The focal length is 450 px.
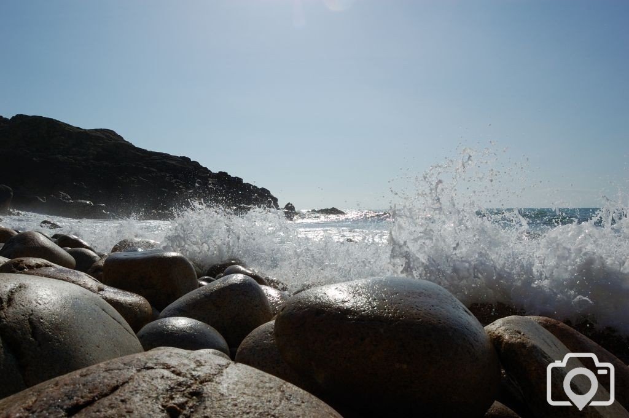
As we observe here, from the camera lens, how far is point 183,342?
9.11ft

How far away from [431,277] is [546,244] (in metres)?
1.44

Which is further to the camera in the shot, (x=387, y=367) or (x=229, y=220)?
(x=229, y=220)

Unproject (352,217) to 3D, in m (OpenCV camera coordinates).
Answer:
(3.11, 0.73, 36.88)

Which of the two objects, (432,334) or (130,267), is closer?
(432,334)

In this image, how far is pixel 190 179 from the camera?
4653cm

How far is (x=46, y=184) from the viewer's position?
3991cm

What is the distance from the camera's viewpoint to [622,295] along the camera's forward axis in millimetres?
4719

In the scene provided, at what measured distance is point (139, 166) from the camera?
4616 centimetres

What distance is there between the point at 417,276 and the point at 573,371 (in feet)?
11.9

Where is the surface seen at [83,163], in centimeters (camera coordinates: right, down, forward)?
(-2272, -444, 4403)

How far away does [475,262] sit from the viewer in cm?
552

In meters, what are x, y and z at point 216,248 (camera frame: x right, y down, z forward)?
(-1.99, 0.79, 9.09)

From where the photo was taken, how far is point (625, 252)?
520 cm

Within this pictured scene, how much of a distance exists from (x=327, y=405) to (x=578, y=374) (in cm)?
163

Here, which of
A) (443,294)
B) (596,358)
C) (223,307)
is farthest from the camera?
(223,307)

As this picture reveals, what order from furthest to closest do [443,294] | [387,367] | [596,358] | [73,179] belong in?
[73,179] → [596,358] → [443,294] → [387,367]

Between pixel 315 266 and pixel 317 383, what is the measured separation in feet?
19.3

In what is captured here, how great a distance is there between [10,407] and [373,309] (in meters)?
1.44

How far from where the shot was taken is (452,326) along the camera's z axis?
2.08 metres

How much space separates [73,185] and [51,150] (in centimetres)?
732

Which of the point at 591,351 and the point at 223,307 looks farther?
the point at 223,307

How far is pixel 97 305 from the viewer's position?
2176 millimetres
